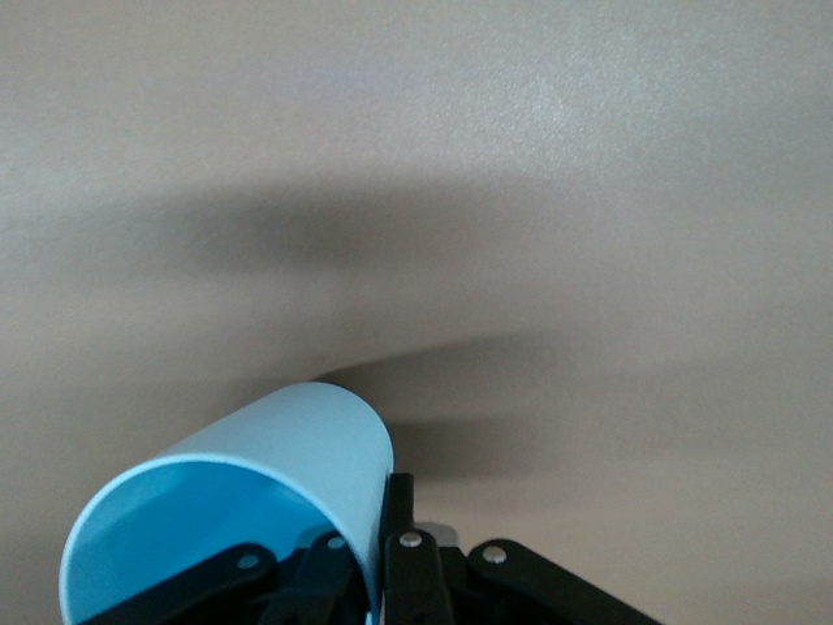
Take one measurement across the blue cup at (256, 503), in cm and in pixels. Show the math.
Real span ≈ 7.3 cm
Opposite edges: (87, 504), (381, 503)
Apparent span = √((381 − 87)² + (504 − 503)²) = 294 px
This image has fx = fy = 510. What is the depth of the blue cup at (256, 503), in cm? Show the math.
Depth = focal length × real span / apparent span = 510 × 7.3 / 294 = 12.7 cm
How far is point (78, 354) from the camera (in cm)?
19.5
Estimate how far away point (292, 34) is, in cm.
16.0
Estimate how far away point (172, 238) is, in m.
0.181
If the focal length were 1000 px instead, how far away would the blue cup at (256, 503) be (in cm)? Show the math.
Depth = focal length × real span / apparent span = 1000 × 7.3 / 294 = 24.8 cm
